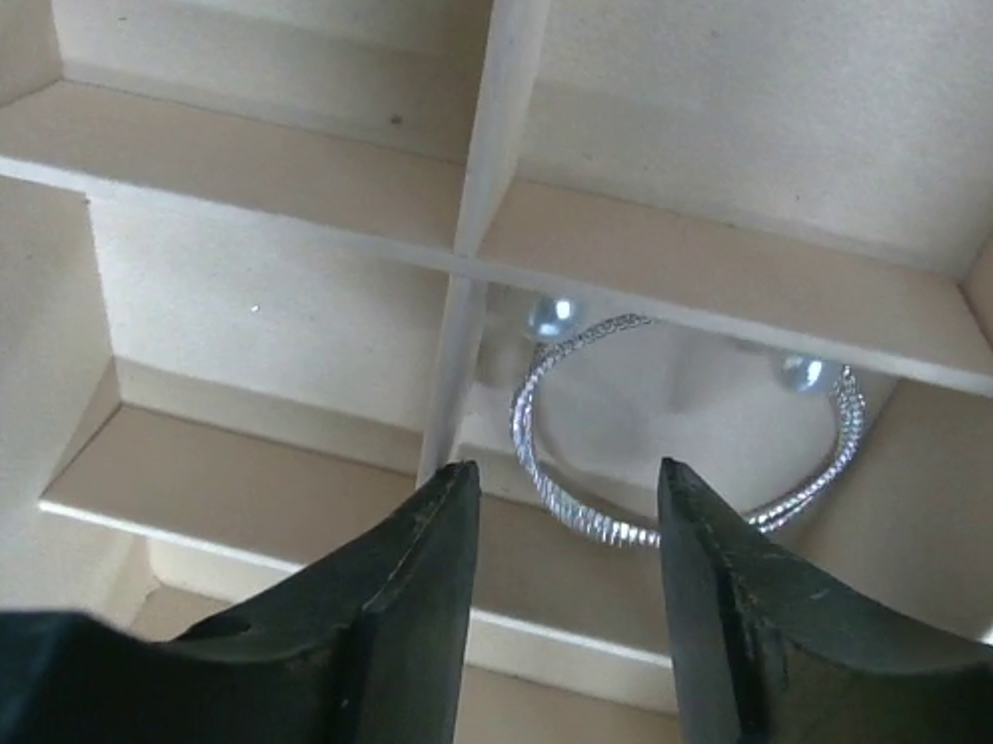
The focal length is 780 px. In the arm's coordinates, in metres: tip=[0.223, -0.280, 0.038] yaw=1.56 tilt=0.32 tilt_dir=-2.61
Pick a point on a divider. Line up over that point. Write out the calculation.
Divider: pixel (710, 283)
Where the gripper would land: (580, 425)
Offset right in the picture ≈ 0.024 m
Offset up in the picture ≈ 0.046 m
Picture right, in the arm's axes = (cos(yaw), sin(yaw)) = (cos(1.56), sin(1.56)) = (0.011, 1.000)
Picture up, in the arm's axes = (-sin(yaw), cos(yaw)) = (-1.000, 0.011)
Move = offset right × picture right + offset up × picture up = 0.024 × (0.011, 1.000) + 0.046 × (-1.000, 0.011) = (-0.046, 0.025) m
Target = tip + move = (0.223, -0.280) + (-0.046, 0.025) = (0.177, -0.255) m
Distance to move = √((-0.046)² + 0.025²) = 0.052 m
Already lined up (within 0.02 m)? 0.052 ≥ 0.02, so no
